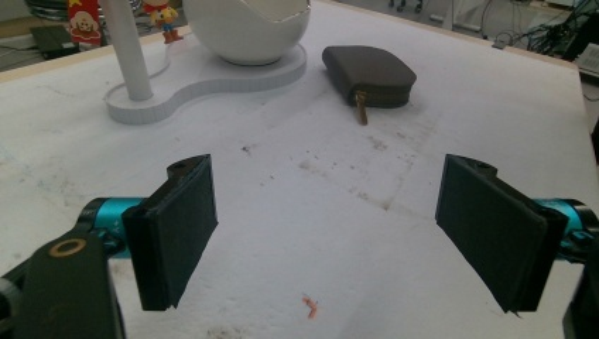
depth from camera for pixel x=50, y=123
Around 0.257 metres
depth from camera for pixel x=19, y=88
Around 0.294 metres
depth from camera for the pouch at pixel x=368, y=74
Around 0.325 metres
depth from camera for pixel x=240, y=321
Around 0.152 metres
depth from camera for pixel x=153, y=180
Around 0.218 metres
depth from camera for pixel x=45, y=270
Around 0.054 metres
